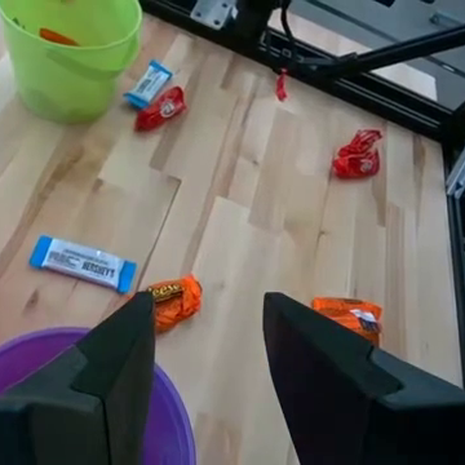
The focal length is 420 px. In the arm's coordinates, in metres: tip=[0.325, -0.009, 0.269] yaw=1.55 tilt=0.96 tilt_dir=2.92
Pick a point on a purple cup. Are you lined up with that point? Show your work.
Purple cup: at (27, 353)
Going straight down, the gripper lands at: (93, 443)
Gap right in the image ≈ -0.056 m
Gap up in the image ≈ 0.036 m
Image right, in the arm's axes = (cos(yaw), sin(yaw)) = (cos(1.55), sin(1.55)) = (0.021, 1.000)
Image up, in the arm's axes = (-sin(yaw), cos(yaw)) = (-1.000, 0.021)
Move = gap right * image right + gap up * image up = -0.056 * (0.021, 1.000) + 0.036 * (-1.000, 0.021) = (-0.037, -0.055) m
Target = tip + move = (0.325, -0.009) + (-0.037, -0.055) = (0.288, -0.064) m
Distance to move = sqrt((-0.037)^2 + (-0.055)^2) = 0.066 m
Lined up (within 0.02 m)? 0.066 >= 0.02, so no
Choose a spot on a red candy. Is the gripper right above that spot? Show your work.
Red candy: at (167, 107)
Going straight down, the gripper lands at: (93, 443)
Gap right in the image ≈ 0.047 m
Gap up in the image ≈ 0.373 m
Image right, in the arm's axes = (cos(yaw), sin(yaw)) = (cos(1.55), sin(1.55)) = (0.021, 1.000)
Image up, in the arm's axes = (-sin(yaw), cos(yaw)) = (-1.000, 0.021)
Move = gap right * image right + gap up * image up = 0.047 * (0.021, 1.000) + 0.373 * (-1.000, 0.021) = (-0.372, 0.055) m
Target = tip + move = (0.325, -0.009) + (-0.372, 0.055) = (-0.047, 0.046) m
Distance to move = sqrt((-0.372)^2 + 0.055^2) = 0.376 m
Lined up (within 0.02 m)? 0.376 >= 0.02, so no
